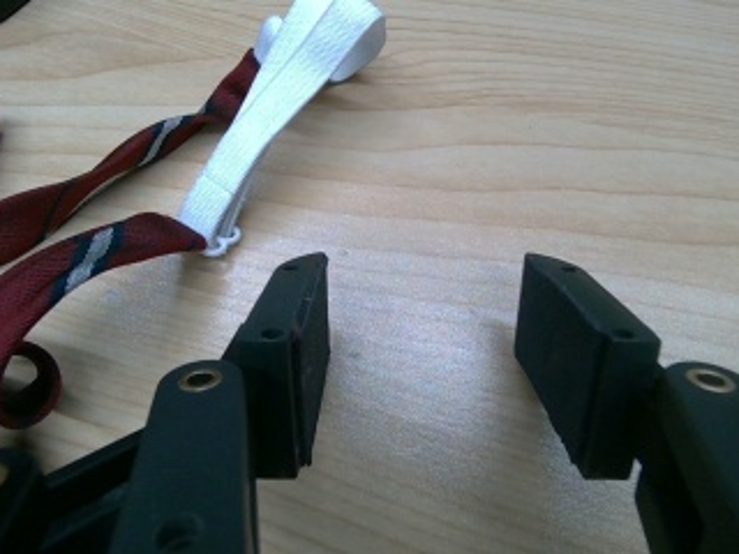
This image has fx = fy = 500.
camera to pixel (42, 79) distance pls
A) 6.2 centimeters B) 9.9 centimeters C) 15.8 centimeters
C

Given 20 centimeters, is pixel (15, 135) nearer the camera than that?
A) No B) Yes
B

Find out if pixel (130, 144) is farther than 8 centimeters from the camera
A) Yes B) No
A

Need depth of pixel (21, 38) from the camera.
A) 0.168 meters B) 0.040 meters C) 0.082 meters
A

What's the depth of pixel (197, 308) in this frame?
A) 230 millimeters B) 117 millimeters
B

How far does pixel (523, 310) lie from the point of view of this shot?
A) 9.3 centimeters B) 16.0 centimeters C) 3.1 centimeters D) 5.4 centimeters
A

